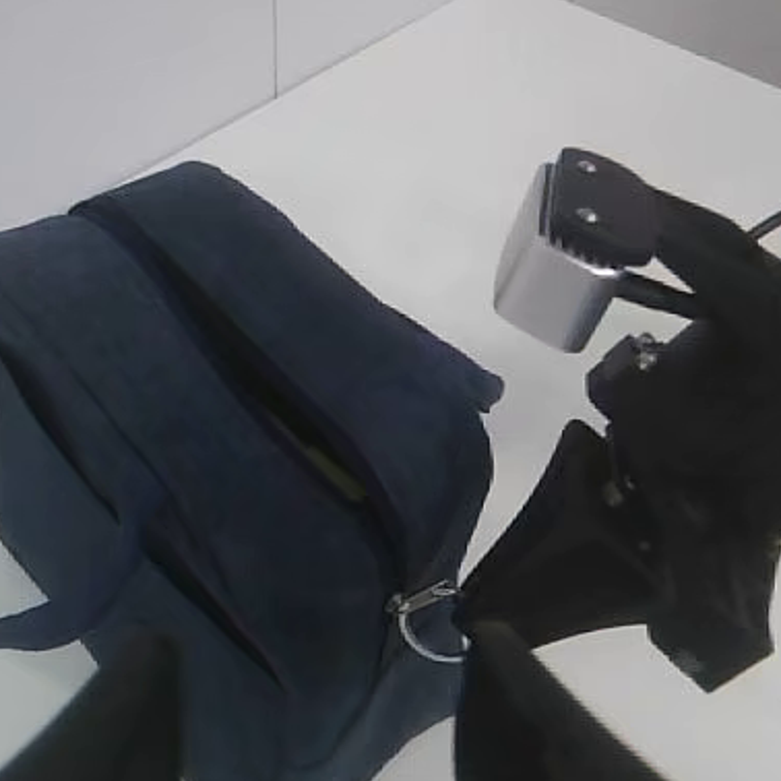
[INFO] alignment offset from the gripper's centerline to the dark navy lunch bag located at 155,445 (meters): left 0.046, down 0.036
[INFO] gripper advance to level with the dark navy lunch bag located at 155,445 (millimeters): 178
